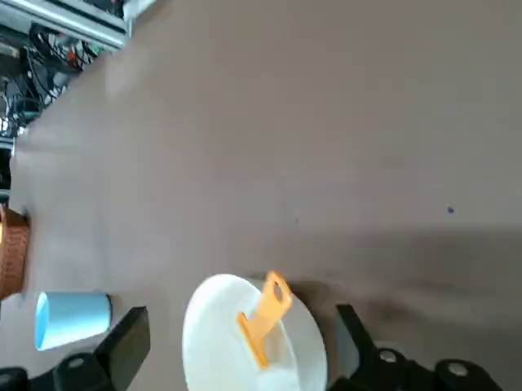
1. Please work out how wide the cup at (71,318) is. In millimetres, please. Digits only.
68
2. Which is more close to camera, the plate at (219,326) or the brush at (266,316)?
brush
